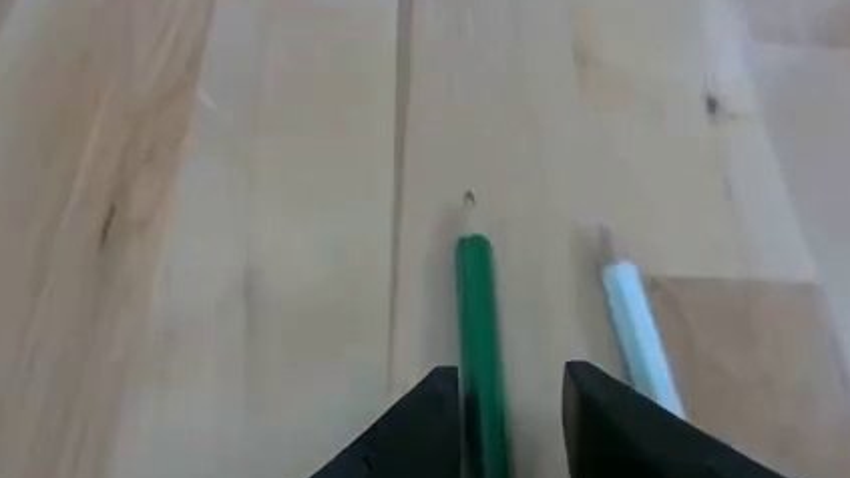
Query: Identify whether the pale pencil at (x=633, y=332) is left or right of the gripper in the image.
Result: right
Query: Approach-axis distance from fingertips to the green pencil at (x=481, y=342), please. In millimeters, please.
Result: 11 mm
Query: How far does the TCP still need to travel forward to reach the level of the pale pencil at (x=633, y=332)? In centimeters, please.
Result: 1.6 cm
